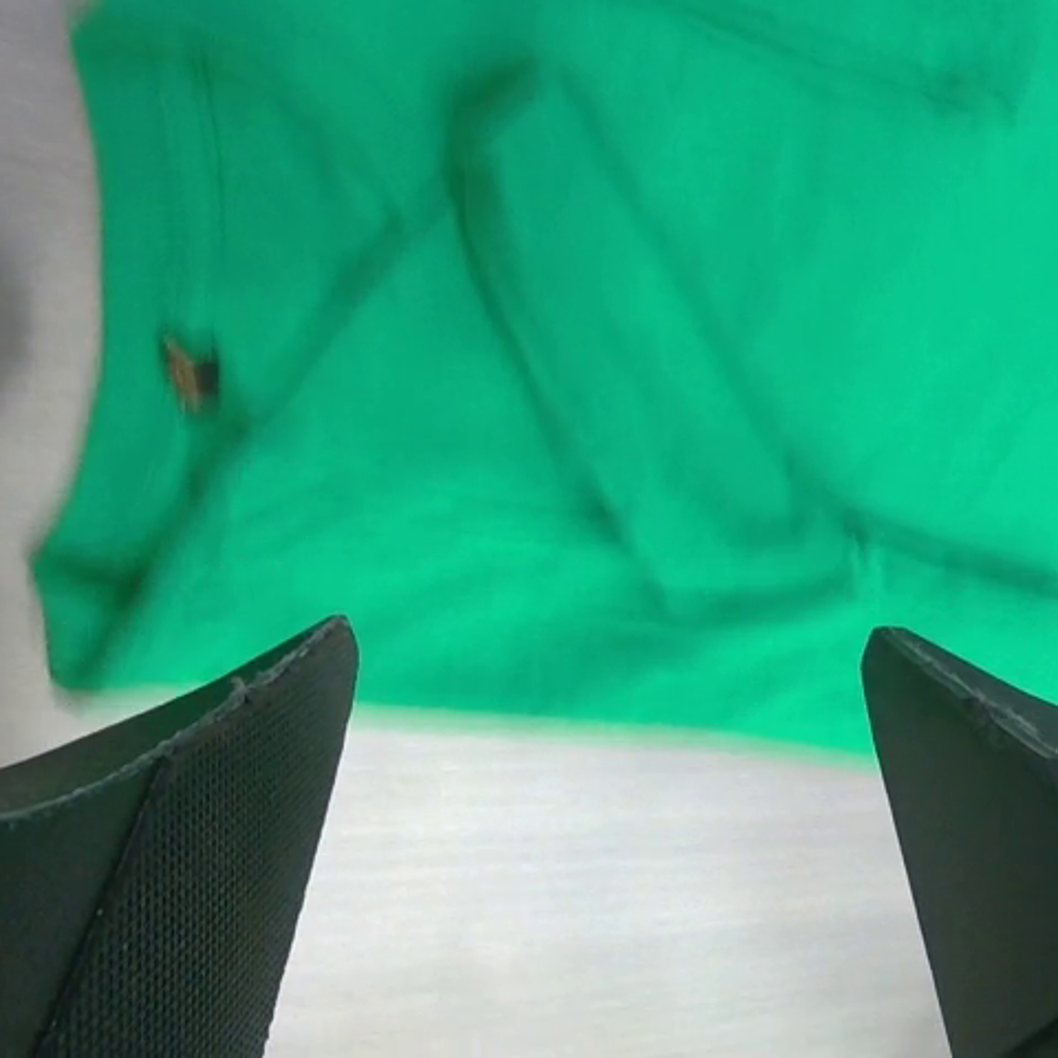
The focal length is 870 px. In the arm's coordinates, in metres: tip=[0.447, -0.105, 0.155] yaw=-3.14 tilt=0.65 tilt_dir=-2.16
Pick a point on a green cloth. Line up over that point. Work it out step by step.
Green cloth: at (671, 342)
Where the gripper would land: (453, 456)
Gap right in the image ≈ 0.071 m
Gap up in the image ≈ 0.031 m
Image right, in the arm's axes = (cos(yaw), sin(yaw)) = (cos(-3.14), sin(-3.14)) = (-1.000, -0.002)
Image up, in the arm's axes = (-sin(yaw), cos(yaw)) = (0.002, -1.000)
Move = gap right × image right + gap up × image up = 0.071 × (-1.000, -0.002) + 0.031 × (0.002, -1.000) = (-0.071, -0.031) m
Target = tip + move = (0.447, -0.105) + (-0.071, -0.031) = (0.376, -0.136) m
Length of the move = √((-0.071)² + (-0.031)²) = 0.077 m
Already lined up (within 0.02 m)? 0.077 ≥ 0.02, so no
